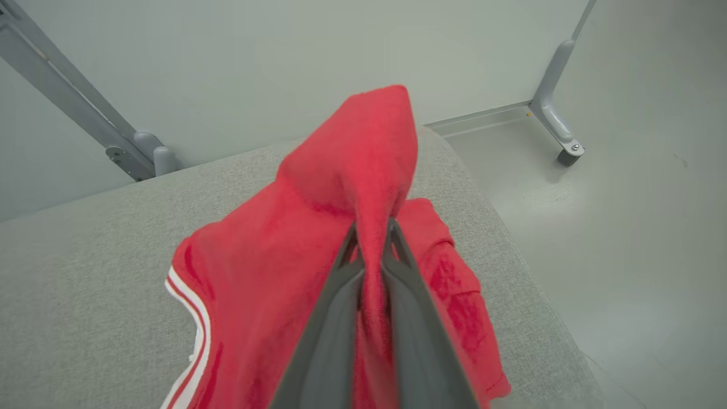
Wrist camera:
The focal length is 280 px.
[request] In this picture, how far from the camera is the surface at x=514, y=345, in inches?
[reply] Roughly 8 inches.
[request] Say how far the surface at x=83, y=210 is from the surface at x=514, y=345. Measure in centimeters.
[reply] roughly 41 centimeters
